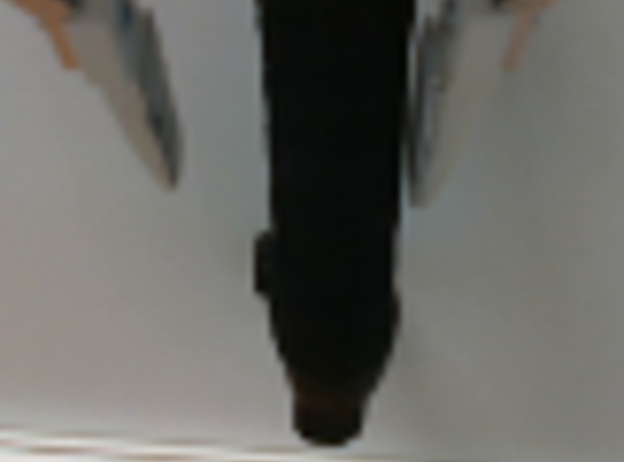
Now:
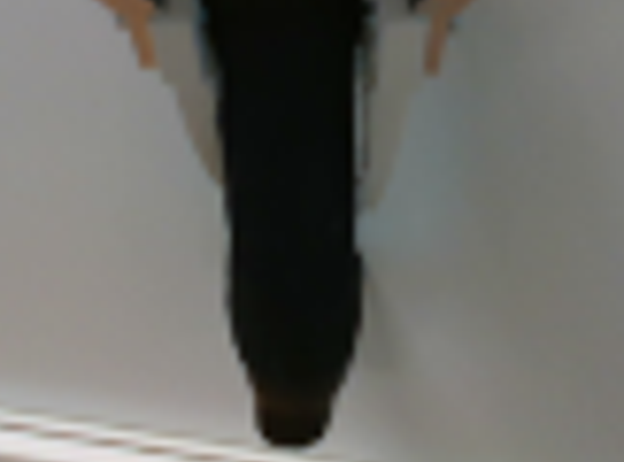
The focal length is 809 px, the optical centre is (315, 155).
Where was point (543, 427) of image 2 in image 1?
[388, 393]
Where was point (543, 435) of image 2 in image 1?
[389, 400]
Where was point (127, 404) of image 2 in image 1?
out of view
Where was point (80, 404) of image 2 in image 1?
out of view
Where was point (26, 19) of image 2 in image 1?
out of view
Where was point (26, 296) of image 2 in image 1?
out of view
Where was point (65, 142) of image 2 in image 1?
out of view
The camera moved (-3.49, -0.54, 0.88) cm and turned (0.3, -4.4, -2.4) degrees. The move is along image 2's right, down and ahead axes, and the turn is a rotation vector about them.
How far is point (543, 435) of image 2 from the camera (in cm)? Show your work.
Match in image 1: (389, 400)
Lens distortion: small
With the camera's turn undone = (389, 400) rotated by (-0.3, 4.4, 2.4) degrees = (442, 411)
Disparity in x = 442 − 543 = -101 px
Pixels from centre = 442 − 315 = 127 px
Depth = (focal length × move right − pixels from centre × move ahead) / disparity = (809 × (-3.49) − 127 × 0.88) / (-101) = (-2823.41 − 111.76) / (-101) = -2935.17 / (-101) = 29.1 cm
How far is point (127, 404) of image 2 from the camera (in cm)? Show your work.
Match in image 1: out of view, so can't triangulate
Depth ≈ 32.2 cm
